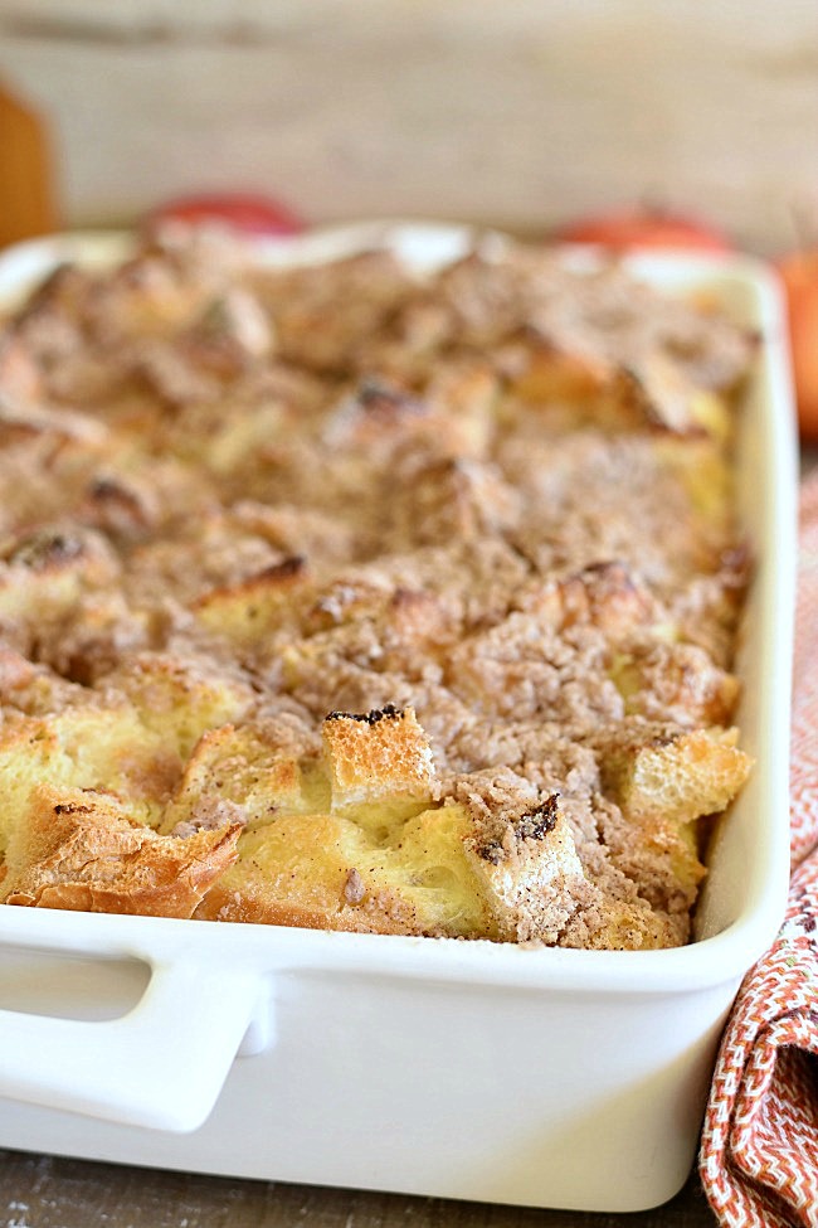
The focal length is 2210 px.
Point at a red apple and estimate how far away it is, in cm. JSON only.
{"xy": [644, 232], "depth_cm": 96.8}
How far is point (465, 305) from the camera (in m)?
0.765
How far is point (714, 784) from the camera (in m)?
0.605
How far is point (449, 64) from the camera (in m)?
0.995
